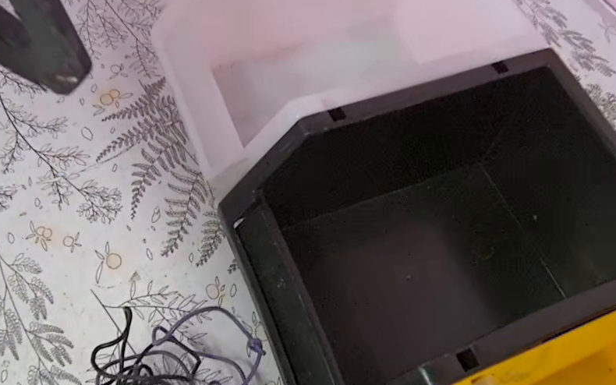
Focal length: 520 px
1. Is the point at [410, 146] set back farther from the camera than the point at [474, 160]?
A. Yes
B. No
B. No
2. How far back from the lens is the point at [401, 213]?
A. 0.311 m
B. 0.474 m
A. 0.311 m
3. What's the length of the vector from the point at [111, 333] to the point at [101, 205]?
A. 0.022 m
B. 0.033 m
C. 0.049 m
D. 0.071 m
D. 0.071 m
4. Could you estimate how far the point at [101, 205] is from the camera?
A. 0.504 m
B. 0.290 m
B. 0.290 m
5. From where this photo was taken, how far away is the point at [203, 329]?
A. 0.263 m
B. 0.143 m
A. 0.263 m
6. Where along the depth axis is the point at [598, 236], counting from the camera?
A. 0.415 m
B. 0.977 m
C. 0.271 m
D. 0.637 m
C. 0.271 m
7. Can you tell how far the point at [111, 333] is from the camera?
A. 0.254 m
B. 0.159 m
A. 0.254 m
